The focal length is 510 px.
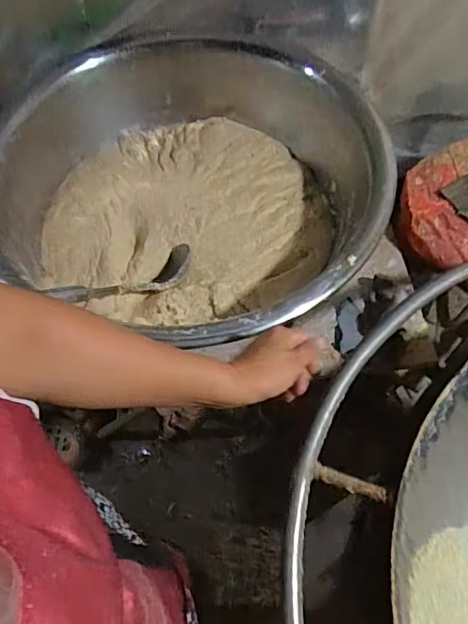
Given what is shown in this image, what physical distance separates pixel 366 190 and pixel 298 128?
260 mm

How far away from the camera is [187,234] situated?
2.793 feet

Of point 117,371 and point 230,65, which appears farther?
point 230,65

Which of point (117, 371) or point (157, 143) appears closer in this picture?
point (117, 371)

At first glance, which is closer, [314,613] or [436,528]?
[436,528]

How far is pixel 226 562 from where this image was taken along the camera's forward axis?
122.8 cm

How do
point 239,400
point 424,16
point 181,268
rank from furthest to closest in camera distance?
point 424,16, point 181,268, point 239,400

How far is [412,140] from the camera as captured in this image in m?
1.052

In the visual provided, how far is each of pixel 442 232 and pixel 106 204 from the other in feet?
1.845

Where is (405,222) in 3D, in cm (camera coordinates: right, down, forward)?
(27.8, -14.6, 84.3)

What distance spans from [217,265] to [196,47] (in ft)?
1.333

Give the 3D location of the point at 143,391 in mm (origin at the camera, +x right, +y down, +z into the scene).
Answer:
(-79, 70, 439)

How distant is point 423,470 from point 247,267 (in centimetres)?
42.9

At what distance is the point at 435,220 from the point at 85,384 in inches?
25.38

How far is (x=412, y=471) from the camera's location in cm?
47.1

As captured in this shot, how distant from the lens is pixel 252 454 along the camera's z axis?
1343 millimetres

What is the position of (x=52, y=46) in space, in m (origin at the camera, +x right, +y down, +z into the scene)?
(-0.340, -0.495, 0.957)

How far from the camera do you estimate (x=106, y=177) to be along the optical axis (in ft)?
2.915

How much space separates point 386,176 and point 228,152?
0.343m

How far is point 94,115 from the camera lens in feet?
3.065

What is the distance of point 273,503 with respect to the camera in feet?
4.266

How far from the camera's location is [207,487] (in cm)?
132.4

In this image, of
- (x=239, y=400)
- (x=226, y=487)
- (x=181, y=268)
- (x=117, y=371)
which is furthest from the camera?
(x=226, y=487)
